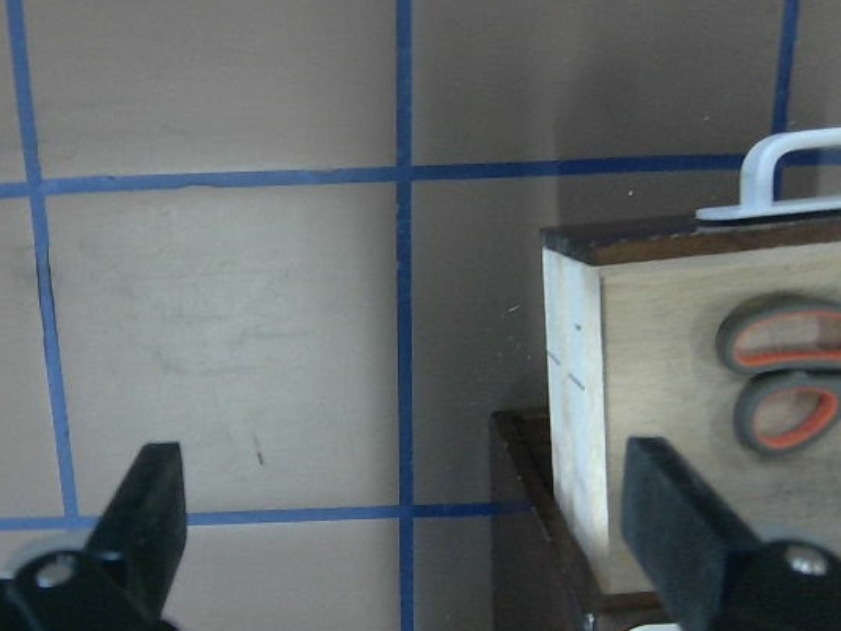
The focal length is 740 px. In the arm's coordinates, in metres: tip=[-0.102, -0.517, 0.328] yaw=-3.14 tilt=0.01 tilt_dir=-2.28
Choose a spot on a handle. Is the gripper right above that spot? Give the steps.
Handle: at (758, 203)
Spot straight below the gripper: (376, 228)
Offset right in the image ≈ 0.171 m
Offset up in the image ≈ 0.030 m
Image right, in the arm's axes = (cos(yaw), sin(yaw)) = (cos(-3.14), sin(-3.14)) = (-1.000, -0.002)
Image up, in the arm's axes = (-sin(yaw), cos(yaw)) = (0.002, -1.000)
Move = offset right × image right + offset up × image up = 0.171 × (-1.000, -0.002) + 0.030 × (0.002, -1.000) = (-0.171, -0.030) m
Target = tip + move = (-0.102, -0.517) + (-0.171, -0.030) = (-0.273, -0.547) m
Distance to move = √((-0.171)² + (-0.030)²) = 0.174 m
Lined up (within 0.02 m)? 0.174 ≥ 0.02, so no
